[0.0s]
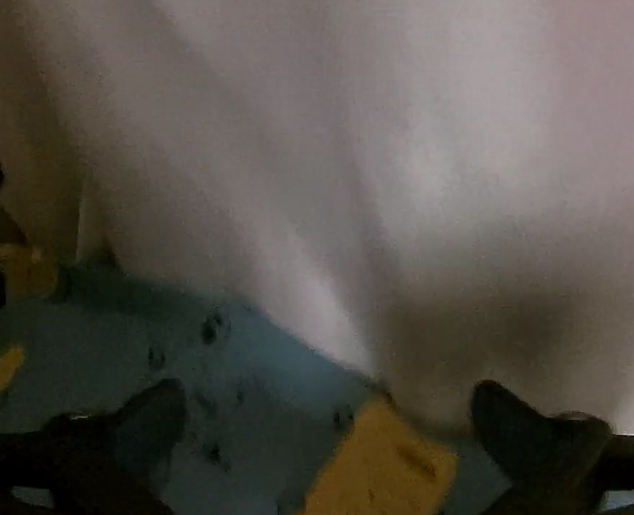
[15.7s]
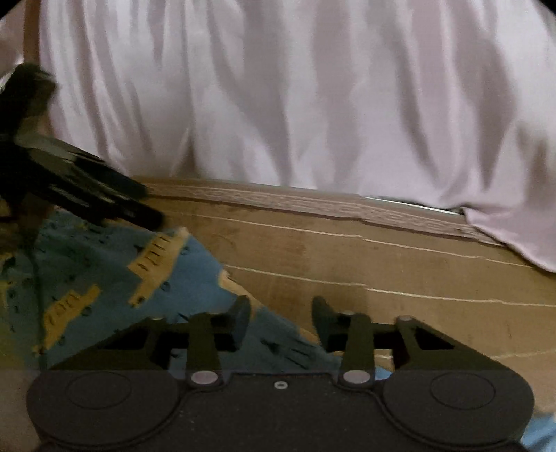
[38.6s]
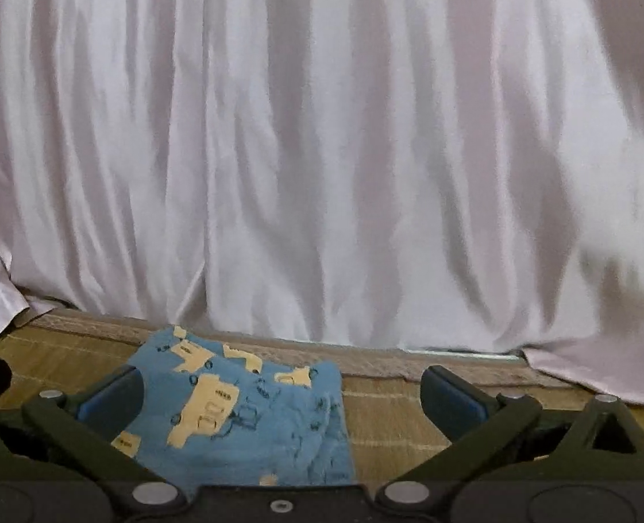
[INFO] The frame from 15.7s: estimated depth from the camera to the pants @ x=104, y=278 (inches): 8.1
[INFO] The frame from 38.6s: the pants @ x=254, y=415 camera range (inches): 14.4
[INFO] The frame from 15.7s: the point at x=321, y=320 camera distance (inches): 4.0
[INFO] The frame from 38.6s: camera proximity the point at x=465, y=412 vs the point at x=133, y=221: point at x=465, y=412
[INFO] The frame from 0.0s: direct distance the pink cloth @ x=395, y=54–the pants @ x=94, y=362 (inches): 6.5
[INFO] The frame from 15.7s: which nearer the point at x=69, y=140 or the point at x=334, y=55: point at x=334, y=55
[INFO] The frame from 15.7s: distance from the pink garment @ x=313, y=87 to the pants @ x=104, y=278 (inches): 11.6
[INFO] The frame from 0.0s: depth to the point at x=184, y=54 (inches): 6.1
